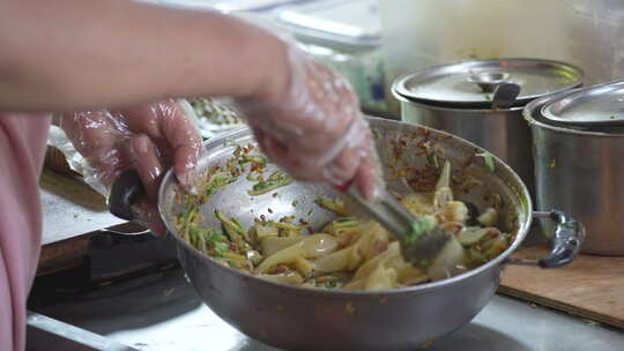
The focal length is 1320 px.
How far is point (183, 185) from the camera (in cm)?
125.0
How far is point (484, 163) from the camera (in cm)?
125.2
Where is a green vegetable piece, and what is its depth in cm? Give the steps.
Location: (270, 184)
Endpoints: (247, 193), (289, 177)
Apparent span = sqrt((289 - 247)**2 + (193 - 177)**2) = 45 px
Real span ~ 4.6 cm
Distance = focal length * real span / apparent span = 1320 * 4.6 / 45 = 134.9 cm
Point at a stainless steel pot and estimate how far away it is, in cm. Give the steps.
Location: (474, 103)
Endpoints: (395, 96), (578, 84)
Apparent span = sqrt((578 - 395)**2 + (96 - 84)**2) = 183 px
Real span ~ 20.4 cm
Distance = focal length * real span / apparent span = 1320 * 20.4 / 183 = 147.1 cm
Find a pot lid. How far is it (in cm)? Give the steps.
Location: (488, 80)
Endpoints: (393, 87), (582, 73)
Apparent span = sqrt((582 - 393)**2 + (87 - 73)**2) = 190 px
Real span ~ 21.9 cm
Distance = focal length * real span / apparent span = 1320 * 21.9 / 190 = 152.1 cm
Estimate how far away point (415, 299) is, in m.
1.06
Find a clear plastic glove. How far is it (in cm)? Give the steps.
Location: (314, 127)
Endpoints: (284, 44), (376, 195)
Apparent span = sqrt((376 - 284)**2 + (195 - 44)**2) = 177 px
Real span ~ 13.5 cm
Distance = focal length * real span / apparent span = 1320 * 13.5 / 177 = 100.7 cm
